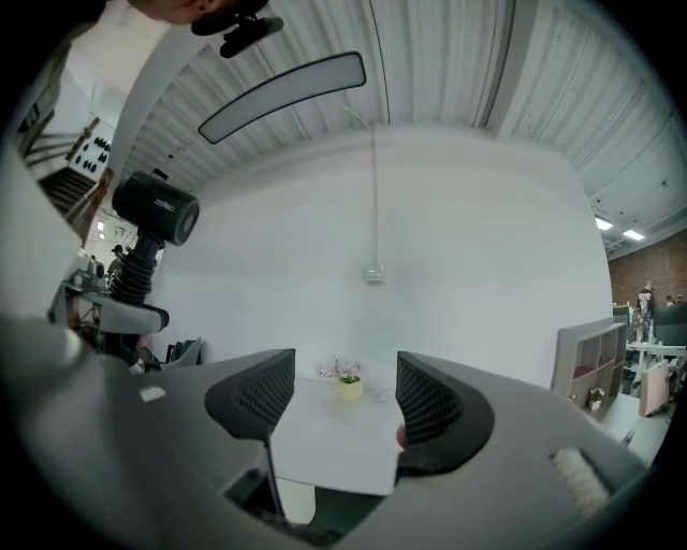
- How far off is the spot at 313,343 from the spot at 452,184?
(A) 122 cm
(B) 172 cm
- A
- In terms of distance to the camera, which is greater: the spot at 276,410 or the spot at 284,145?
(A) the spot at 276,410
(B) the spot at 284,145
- B
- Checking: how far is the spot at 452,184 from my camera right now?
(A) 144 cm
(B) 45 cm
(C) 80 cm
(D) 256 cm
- C
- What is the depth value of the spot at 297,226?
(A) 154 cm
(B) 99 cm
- B
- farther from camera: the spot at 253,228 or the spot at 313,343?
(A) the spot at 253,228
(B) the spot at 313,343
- A
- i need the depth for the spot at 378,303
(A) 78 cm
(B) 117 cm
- A
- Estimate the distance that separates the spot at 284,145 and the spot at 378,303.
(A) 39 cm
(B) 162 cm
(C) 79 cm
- B
